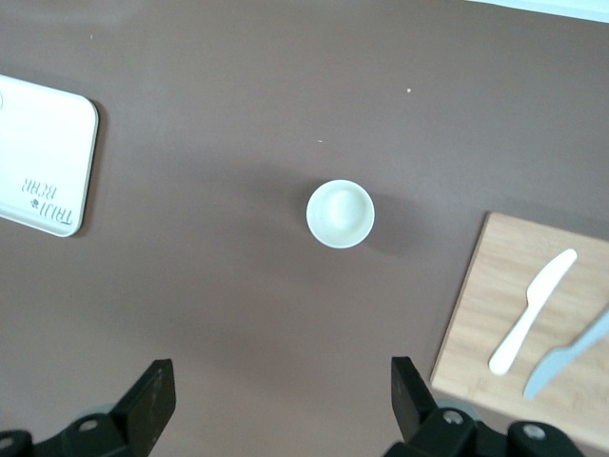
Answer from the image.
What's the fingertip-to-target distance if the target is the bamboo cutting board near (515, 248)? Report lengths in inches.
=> 15.0 in.
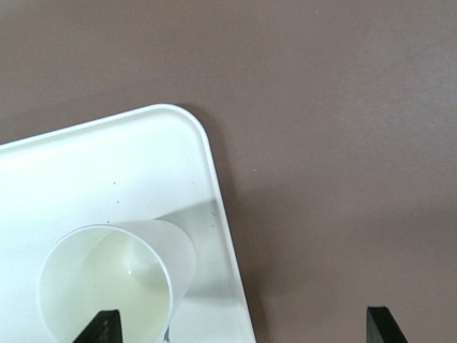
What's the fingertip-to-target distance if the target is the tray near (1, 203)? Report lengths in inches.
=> 9.8 in.
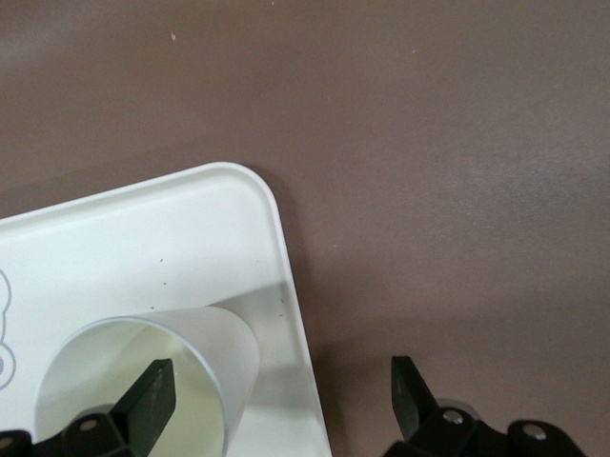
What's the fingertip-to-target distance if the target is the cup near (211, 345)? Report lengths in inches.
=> 1.3 in.
